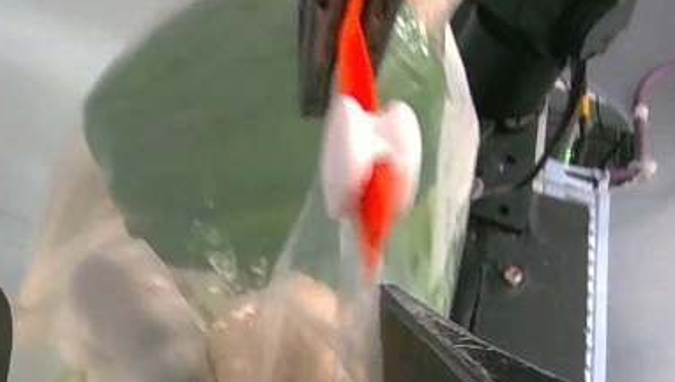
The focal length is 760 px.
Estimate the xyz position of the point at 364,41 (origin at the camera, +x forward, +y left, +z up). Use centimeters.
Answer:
(14.3, -0.4, 2.7)

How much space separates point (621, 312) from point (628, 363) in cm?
3.1

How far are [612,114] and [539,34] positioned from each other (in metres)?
0.15

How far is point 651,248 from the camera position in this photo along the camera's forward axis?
18.76 inches

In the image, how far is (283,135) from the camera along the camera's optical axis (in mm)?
177

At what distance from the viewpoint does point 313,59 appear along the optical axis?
146 millimetres

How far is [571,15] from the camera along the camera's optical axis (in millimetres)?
405

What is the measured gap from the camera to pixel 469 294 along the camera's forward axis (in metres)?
0.42

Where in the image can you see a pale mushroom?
[299, 377]

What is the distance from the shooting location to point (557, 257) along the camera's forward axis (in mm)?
450

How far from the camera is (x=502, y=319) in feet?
1.36

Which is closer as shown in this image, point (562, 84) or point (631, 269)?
point (631, 269)

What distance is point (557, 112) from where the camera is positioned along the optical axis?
0.53m

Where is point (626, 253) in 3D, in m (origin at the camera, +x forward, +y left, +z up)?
(0.469, -0.160, -0.036)

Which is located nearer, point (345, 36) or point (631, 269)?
point (345, 36)

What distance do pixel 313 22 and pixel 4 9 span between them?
0.39 m

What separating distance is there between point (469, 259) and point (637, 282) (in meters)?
0.10
